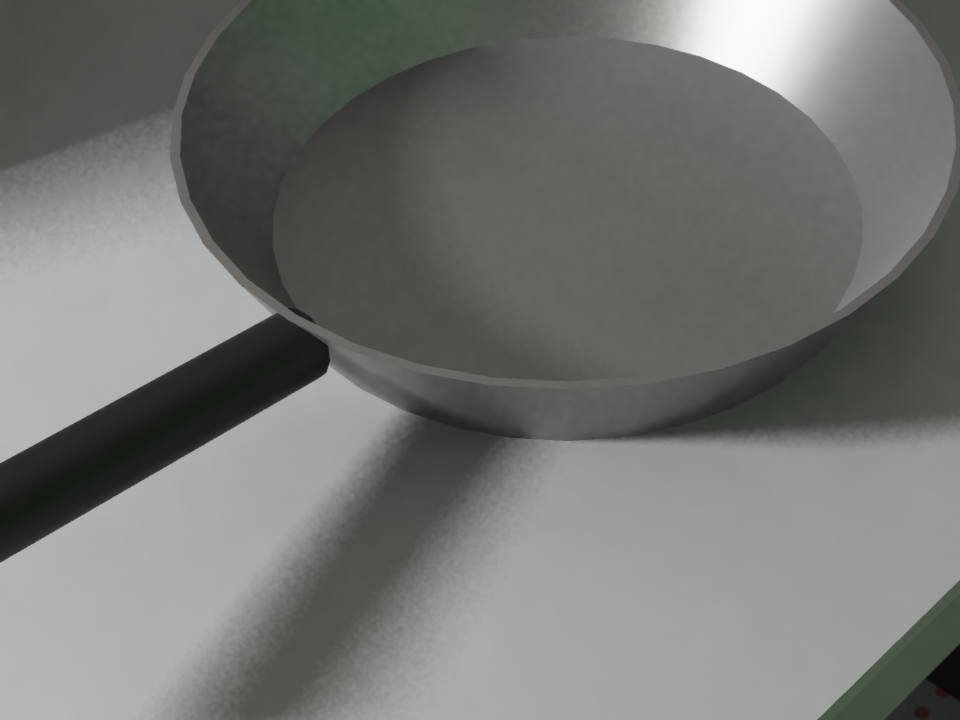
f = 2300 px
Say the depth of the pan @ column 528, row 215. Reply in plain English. Somewhere near 72.5 cm.
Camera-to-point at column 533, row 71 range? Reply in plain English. The camera is 77.8 cm from the point at column 533, row 71.
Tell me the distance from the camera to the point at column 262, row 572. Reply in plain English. The camera is 62.7 cm from the point at column 262, row 572.
